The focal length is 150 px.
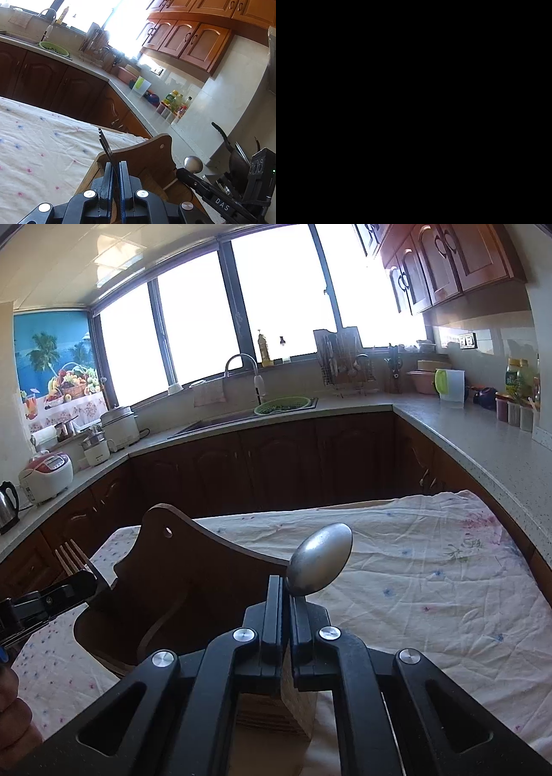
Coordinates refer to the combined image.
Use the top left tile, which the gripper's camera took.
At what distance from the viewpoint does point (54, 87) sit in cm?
97.4

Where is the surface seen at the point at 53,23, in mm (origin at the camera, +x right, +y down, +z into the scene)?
(-789, -932, 1098)

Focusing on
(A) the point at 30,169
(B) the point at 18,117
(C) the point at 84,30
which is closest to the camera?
(A) the point at 30,169

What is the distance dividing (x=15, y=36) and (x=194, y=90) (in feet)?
5.76

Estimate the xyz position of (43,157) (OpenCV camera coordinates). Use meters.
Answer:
(-0.178, 0.086, 0.226)

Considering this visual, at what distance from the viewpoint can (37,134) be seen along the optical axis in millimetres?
262

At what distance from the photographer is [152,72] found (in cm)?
166.6

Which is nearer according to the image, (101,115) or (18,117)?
(18,117)

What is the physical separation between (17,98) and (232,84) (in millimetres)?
1474

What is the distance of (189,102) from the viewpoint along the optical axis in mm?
1165

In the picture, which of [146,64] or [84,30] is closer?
[84,30]

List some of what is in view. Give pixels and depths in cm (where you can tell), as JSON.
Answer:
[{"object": "fork", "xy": [106, 147]}, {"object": "wooden holder", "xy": [145, 155], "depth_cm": 16.6}]

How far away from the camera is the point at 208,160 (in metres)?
0.72

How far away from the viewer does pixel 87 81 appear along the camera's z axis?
1.08 metres

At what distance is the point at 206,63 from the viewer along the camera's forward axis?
86.5 centimetres

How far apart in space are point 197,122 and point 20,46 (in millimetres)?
1284

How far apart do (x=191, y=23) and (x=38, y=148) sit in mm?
1335

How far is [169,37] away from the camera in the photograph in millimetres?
1202
